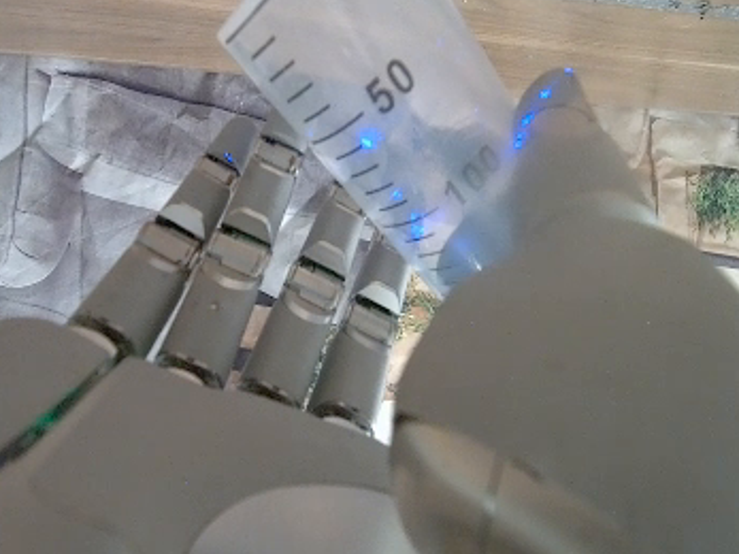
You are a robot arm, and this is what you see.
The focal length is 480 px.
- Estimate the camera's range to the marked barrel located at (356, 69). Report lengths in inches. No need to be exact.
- 4 inches.
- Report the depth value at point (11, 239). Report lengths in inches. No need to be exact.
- 18 inches.
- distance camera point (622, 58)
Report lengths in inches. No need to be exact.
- 19 inches.
